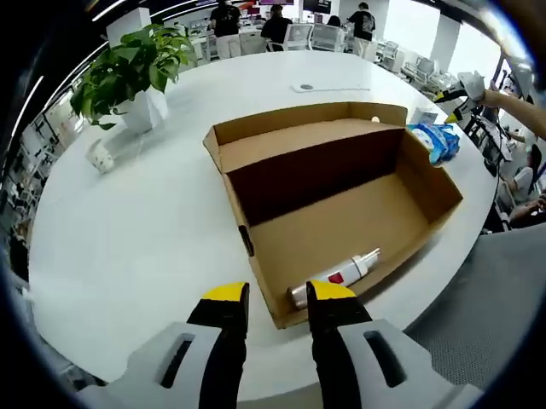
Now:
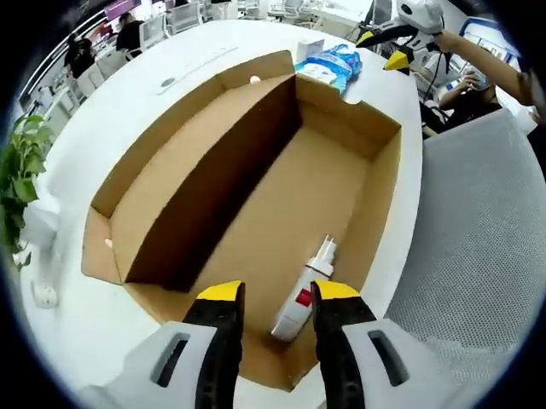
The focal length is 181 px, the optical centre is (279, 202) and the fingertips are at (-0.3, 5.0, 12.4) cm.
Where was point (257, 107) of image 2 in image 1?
[368, 136]
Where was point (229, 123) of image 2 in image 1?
[344, 135]
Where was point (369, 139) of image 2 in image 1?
[436, 202]
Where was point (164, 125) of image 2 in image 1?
[293, 114]
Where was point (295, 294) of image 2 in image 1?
[330, 273]
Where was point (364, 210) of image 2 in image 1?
[409, 247]
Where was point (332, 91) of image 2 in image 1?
[423, 151]
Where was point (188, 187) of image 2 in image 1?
[294, 158]
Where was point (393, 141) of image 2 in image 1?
[452, 209]
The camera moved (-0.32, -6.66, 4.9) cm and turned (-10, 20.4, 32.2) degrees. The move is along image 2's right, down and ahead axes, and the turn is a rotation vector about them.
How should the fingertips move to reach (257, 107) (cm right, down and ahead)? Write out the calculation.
Same point in image 1: (368, 136)
Lens distortion: too large to triangulate
Depth ≈ 16.2 cm
Right of the camera ≈ -2.2 cm
Down from the camera ≈ -9.5 cm
From the fingertips = (right, down, depth) - fingertips = (-2.2, -9.5, 16.2) - (-0.3, 5.0, 12.4) = (-1.9, -14.5, 3.8) cm
Between the fingers? no
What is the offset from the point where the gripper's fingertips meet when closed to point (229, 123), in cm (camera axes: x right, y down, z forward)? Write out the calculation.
Same point in image 1: (344, 135)
Lens distortion: too large to triangulate
Depth ≈ 15.1 cm
Right of the camera ≈ -4.6 cm
Down from the camera ≈ -7.3 cm
From the fingertips = (right, down, depth) - fingertips = (-4.6, -7.3, 15.1) - (-0.3, 5.0, 12.4) = (-4.3, -12.3, 2.7) cm
Between the fingers? no
